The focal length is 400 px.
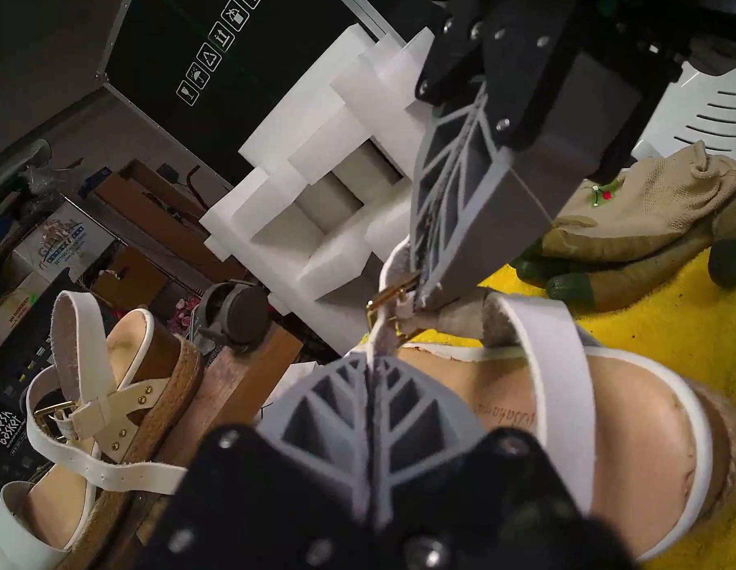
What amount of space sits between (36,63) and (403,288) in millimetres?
3580

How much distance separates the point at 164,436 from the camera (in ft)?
0.941

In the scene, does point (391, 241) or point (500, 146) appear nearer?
point (500, 146)

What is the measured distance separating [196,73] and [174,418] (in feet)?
3.963

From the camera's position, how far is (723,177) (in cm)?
19.4

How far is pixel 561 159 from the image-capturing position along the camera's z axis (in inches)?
3.26

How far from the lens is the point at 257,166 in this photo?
1221 millimetres

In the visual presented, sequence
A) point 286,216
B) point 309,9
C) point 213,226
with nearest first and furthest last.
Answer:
point 309,9 < point 213,226 < point 286,216

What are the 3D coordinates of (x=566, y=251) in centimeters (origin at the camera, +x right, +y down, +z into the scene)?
(10.4, -1.7, 20.1)

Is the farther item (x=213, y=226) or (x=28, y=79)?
(x=28, y=79)

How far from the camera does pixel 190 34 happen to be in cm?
105.0

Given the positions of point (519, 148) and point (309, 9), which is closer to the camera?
point (519, 148)

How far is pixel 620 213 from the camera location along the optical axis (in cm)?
23.0

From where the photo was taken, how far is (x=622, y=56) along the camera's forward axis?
0.234 ft

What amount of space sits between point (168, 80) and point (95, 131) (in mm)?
1903

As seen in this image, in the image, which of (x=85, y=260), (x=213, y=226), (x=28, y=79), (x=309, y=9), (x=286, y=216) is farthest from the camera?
(x=28, y=79)

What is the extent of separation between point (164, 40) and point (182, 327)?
4.878 feet

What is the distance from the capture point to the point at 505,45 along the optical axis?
0.081 m

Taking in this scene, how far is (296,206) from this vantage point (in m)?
1.264

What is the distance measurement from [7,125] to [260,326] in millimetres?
3035

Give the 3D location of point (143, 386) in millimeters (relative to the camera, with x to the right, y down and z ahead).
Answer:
(-154, 71, 264)

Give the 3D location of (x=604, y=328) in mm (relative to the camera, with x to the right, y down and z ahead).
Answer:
(122, 24, 197)

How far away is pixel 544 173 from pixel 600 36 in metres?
0.030
